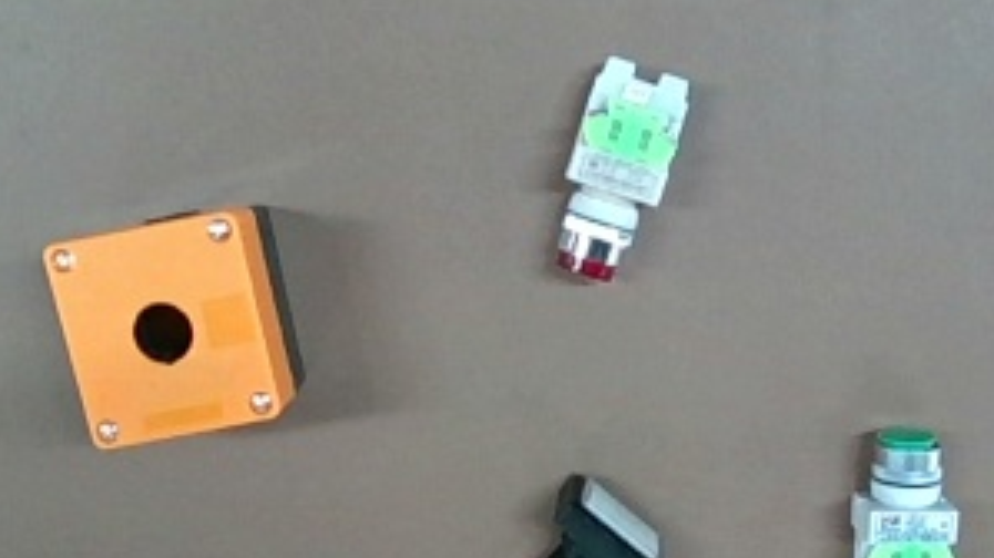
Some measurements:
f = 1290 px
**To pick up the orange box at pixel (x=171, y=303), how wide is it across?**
About 7.9 centimetres.

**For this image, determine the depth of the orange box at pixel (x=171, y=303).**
About 46.4 centimetres.

